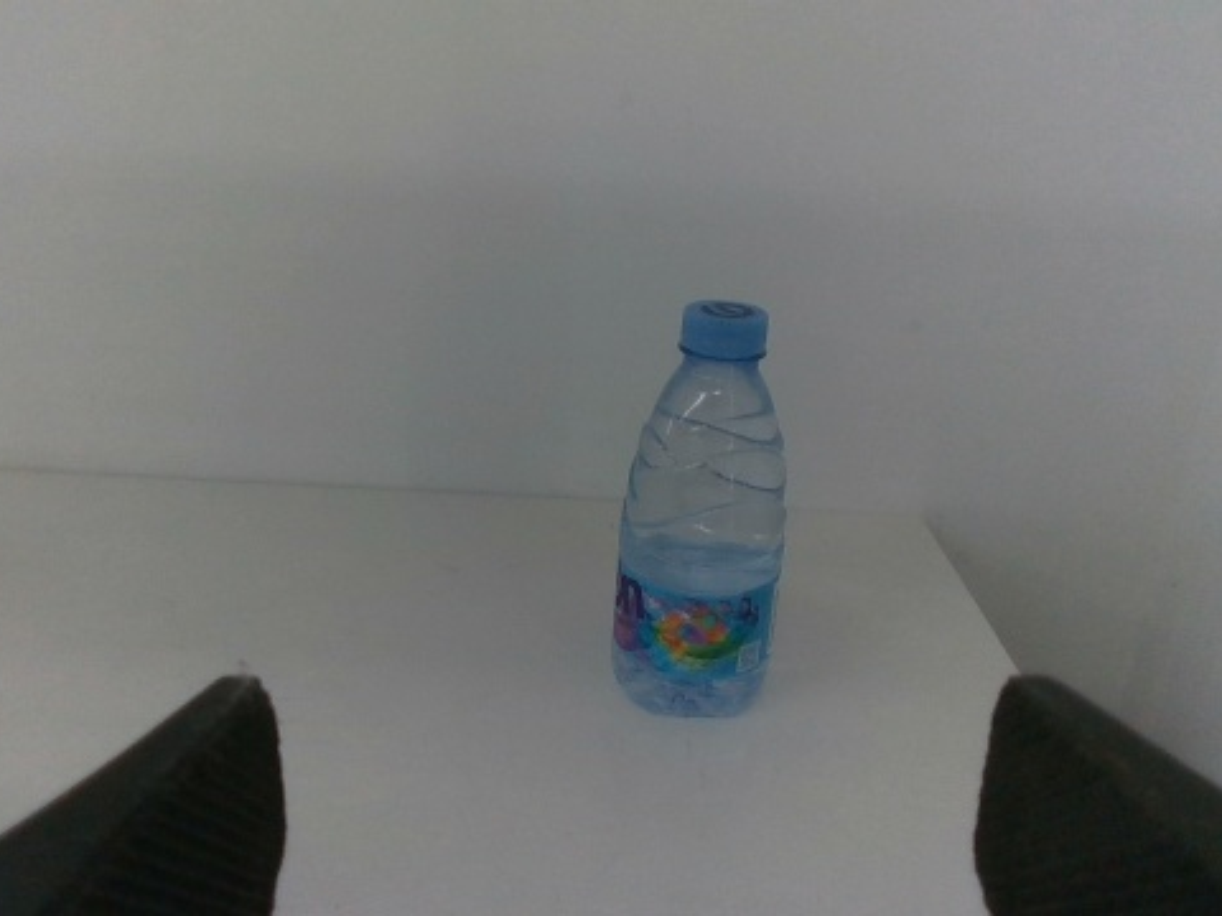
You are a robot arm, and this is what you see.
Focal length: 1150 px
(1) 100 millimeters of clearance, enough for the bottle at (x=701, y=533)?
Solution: yes
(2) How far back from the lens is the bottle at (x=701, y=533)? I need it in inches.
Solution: Roughly 17.2 inches from the viewpoint.
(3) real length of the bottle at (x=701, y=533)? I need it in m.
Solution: 0.164 meters end to end.
